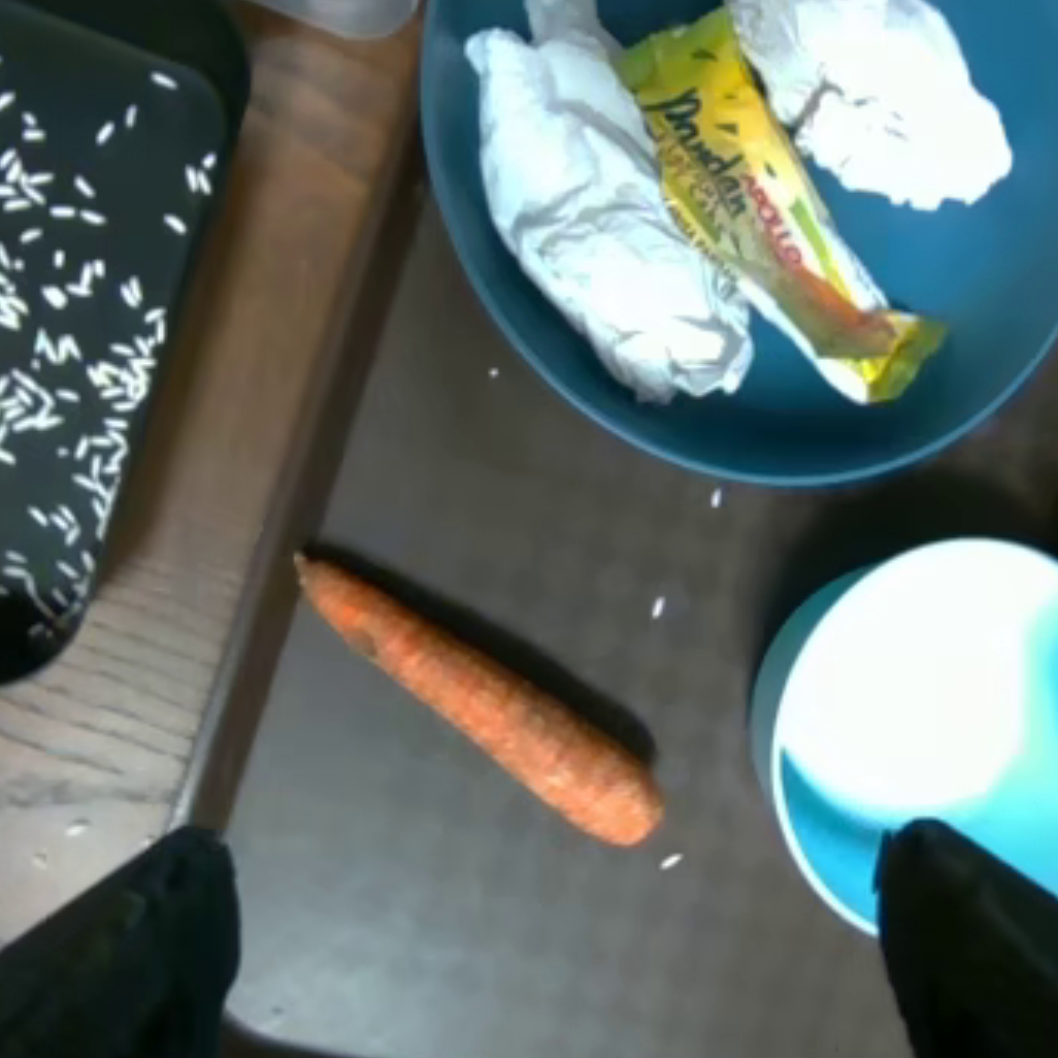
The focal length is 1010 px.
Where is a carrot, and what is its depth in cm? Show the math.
Location: (564, 762)
Opposite edges: (295, 558), (653, 828)
Size in pixels = √((653 − 295)² + (828 − 558)²) = 448 px
Physical size ≈ 13.1 cm
Distance from the camera = focal length × physical size ÷ size in pixels = 1010 × 13.1 ÷ 448 = 29.5 cm
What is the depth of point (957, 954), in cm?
7.9
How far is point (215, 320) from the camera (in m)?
0.290
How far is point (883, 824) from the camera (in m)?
0.334
